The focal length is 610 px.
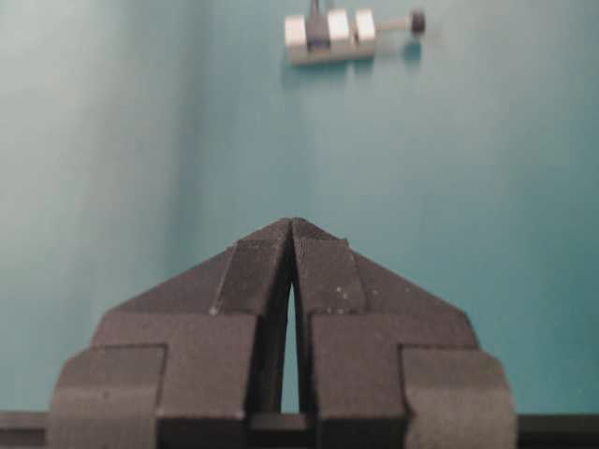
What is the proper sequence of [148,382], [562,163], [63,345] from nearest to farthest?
[148,382], [63,345], [562,163]

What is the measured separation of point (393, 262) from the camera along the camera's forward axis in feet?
1.17

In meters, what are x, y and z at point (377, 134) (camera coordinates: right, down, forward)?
(0.055, -0.067, 0.410)

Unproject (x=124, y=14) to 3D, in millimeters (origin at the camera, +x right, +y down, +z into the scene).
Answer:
(-131, -167, 463)

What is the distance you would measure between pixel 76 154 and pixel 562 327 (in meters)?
0.31

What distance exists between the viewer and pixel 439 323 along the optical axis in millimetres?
82

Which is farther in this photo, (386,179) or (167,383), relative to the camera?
(386,179)

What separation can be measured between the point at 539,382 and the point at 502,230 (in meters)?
0.10

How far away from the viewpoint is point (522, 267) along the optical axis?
35.7cm

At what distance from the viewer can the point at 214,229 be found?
36.6 cm

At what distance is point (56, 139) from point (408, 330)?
36.6 cm

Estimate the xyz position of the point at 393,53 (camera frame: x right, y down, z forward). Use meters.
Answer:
(0.073, -0.133, 0.453)

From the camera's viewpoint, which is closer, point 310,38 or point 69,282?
point 69,282

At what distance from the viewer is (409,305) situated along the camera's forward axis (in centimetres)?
8.8

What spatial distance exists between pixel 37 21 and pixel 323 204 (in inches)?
10.39

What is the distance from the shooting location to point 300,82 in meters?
0.43

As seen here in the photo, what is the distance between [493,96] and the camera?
1.418 ft

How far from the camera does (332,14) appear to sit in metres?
0.44

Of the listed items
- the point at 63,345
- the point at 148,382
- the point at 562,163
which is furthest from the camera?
the point at 562,163

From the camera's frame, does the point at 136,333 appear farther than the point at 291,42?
No

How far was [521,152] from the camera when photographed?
40.5 cm

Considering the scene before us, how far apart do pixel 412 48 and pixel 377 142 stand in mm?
100

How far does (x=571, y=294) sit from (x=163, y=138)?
0.27 metres
